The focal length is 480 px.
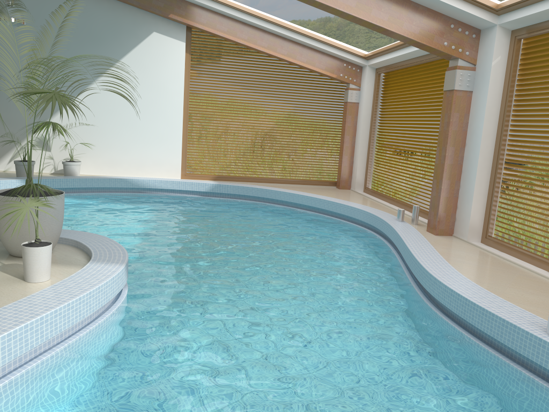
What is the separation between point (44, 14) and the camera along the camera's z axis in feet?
34.9

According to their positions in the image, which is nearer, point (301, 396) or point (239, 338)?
point (301, 396)

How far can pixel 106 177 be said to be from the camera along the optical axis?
1066 cm

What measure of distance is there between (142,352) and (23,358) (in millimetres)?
809

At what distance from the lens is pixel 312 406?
10.0 feet

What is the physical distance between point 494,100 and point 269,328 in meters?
4.76

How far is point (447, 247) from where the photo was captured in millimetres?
6619

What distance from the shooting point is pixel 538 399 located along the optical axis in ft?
10.9

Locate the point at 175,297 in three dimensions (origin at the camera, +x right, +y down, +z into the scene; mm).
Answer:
(-988, 913, 4751)

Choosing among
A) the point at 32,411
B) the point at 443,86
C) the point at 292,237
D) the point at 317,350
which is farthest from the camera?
the point at 443,86

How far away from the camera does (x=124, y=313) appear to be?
4.28 meters

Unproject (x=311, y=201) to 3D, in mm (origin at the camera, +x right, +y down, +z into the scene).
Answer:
(784, -96, 10008)

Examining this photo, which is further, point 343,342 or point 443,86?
point 443,86

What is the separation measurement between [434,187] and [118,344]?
17.8 feet

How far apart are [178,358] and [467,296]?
264 cm

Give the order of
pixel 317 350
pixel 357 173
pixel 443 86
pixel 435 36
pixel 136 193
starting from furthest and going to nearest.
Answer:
pixel 357 173 > pixel 136 193 > pixel 443 86 > pixel 435 36 > pixel 317 350

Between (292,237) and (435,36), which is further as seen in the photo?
(292,237)

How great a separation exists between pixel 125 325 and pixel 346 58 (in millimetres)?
9160

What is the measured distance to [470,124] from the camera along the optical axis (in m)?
7.02

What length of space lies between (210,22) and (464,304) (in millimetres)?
8937

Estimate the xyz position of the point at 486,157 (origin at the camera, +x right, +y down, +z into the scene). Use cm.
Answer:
(303, -70, 682)

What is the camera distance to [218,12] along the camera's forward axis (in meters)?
10.9

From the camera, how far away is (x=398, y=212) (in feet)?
25.8
